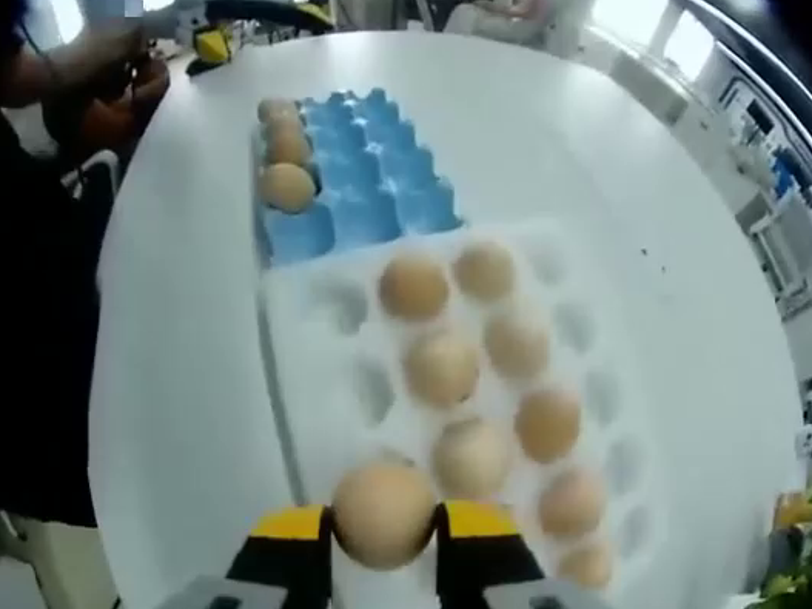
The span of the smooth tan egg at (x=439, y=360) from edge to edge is 4cm.
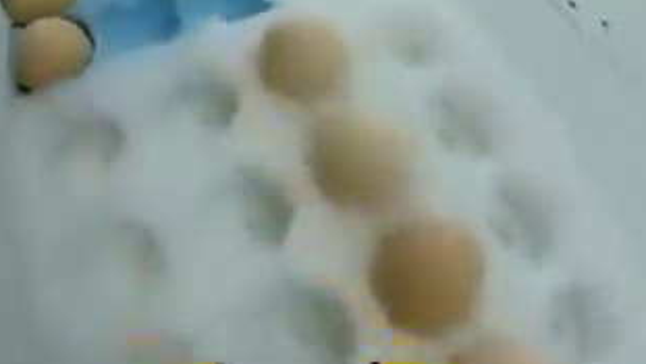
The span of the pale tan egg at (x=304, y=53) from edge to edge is 4cm.
